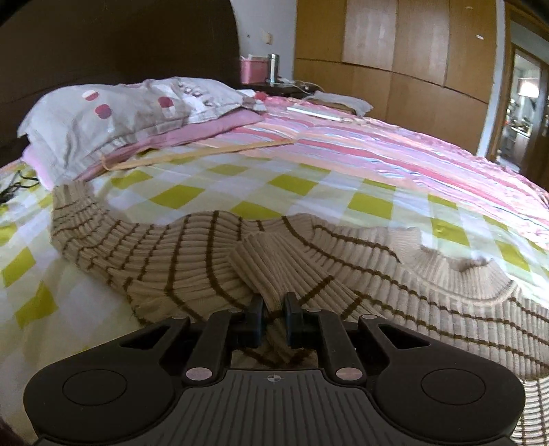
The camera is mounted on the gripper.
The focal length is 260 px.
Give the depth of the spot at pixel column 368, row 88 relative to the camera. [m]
1.669
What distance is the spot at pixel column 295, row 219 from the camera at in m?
0.250
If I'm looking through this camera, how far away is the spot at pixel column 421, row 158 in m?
0.549
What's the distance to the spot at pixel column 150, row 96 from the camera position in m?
0.463
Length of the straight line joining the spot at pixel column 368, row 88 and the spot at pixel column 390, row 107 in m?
0.229
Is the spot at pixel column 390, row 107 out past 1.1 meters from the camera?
Yes.
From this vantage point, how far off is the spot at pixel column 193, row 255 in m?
0.189
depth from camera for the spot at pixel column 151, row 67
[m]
0.714
